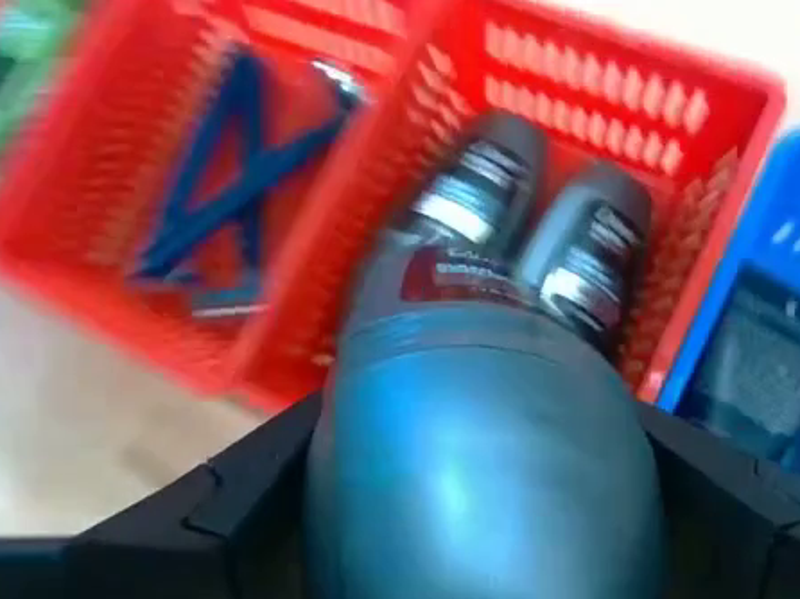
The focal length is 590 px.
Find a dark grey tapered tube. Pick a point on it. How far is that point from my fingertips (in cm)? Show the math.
Where the fingertips would meet: at (474, 419), depth ≈ 10.9 cm
Dark grey tapered tube: at (465, 456), depth ≈ 6.6 cm
Ahead = object depth - fingertip depth = 6.6 - 10.9 = -4.3 cm
Right of the fingertips ≈ -0.5 cm
Down from the fingertips ≈ -0.3 cm
Total distance = √(ahead² + right² + down²) = √((-4.3)² + (-0.5)² + (-0.3)²) = 4.3 cm
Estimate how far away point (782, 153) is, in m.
0.164
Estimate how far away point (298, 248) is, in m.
0.182
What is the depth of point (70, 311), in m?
0.194
